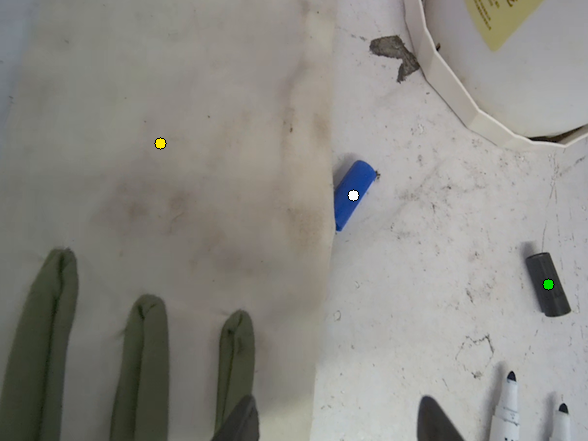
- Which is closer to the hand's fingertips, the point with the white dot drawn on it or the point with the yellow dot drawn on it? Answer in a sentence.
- Of the two candidates, the point with the white dot drawn on it and the point with the yellow dot drawn on it, the one nearest the TCP is the point with the white dot drawn on it.
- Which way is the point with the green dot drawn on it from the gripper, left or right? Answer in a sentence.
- The lateral correction needed for the point with the green dot drawn on it is to the right.
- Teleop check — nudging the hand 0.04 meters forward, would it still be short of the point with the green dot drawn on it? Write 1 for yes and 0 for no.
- 1
